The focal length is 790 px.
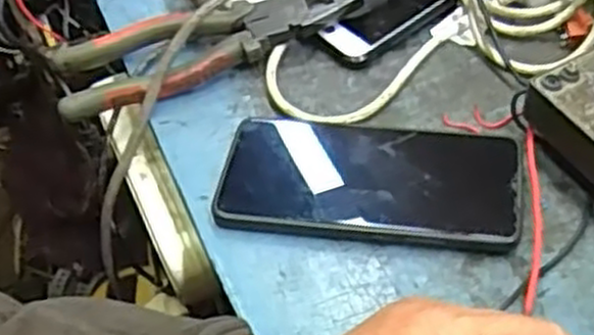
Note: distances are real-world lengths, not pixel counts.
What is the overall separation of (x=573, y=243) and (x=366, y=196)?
111 millimetres

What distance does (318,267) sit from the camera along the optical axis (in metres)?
0.41

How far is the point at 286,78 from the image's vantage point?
50.8 cm

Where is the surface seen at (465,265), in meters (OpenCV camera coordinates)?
(0.086, 0.050, 0.399)

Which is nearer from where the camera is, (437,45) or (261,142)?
(261,142)

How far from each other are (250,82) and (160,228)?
107mm

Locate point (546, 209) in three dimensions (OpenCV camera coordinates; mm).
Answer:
(135, 23, 418)

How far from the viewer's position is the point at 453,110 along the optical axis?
18.74 inches

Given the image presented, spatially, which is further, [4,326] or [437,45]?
[437,45]

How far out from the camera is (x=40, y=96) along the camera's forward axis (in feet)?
5.17

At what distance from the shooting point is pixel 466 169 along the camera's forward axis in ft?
1.40

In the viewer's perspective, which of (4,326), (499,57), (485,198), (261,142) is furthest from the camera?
(499,57)

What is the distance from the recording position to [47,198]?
134.3 cm

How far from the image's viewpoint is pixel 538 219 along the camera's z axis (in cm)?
41.3

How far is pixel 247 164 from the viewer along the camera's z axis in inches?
17.53

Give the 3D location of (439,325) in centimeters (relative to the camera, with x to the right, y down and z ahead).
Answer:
(5.0, 5.6, 27.6)

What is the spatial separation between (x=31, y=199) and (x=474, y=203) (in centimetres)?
108.9

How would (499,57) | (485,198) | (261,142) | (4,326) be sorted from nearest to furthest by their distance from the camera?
(4,326) → (485,198) → (261,142) → (499,57)

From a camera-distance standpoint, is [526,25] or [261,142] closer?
[261,142]

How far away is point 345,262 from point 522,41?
0.21m

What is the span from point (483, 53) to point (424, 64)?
41mm

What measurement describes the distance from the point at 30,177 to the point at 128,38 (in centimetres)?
94.2

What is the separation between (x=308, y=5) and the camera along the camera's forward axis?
0.52m
